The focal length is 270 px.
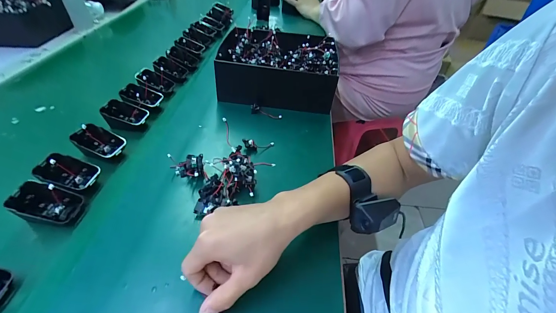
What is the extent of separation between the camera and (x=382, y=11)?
71.8 cm

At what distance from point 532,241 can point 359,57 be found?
76.0cm

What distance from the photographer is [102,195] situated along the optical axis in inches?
15.34

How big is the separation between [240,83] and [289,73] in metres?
0.097

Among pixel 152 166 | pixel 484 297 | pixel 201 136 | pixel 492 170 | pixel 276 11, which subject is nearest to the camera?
pixel 492 170

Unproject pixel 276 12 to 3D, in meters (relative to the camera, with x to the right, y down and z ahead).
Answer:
(-0.007, -0.616, 1.139)

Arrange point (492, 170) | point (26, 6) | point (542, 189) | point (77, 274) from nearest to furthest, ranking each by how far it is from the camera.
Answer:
point (542, 189)
point (492, 170)
point (77, 274)
point (26, 6)

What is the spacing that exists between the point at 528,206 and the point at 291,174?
285mm

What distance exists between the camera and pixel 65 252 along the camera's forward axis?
32.7cm

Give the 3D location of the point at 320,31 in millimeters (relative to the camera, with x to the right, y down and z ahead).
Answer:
(185, -538, 1145)

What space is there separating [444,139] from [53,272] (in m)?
0.460

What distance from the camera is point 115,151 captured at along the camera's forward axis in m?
0.417

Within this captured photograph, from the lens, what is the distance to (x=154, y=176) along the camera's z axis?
16.30 inches

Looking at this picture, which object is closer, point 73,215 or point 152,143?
point 73,215

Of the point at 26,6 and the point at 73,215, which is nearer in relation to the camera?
the point at 73,215

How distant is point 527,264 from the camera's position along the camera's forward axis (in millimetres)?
212

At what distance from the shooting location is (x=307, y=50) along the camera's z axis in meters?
0.551

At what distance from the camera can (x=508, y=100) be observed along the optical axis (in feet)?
0.698

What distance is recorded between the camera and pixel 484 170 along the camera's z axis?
0.230 m

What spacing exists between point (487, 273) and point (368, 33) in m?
0.701

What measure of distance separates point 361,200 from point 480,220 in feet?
0.371

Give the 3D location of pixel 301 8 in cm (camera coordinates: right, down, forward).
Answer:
(9.5, -59.8, 107.9)

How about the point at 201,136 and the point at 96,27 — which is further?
the point at 96,27
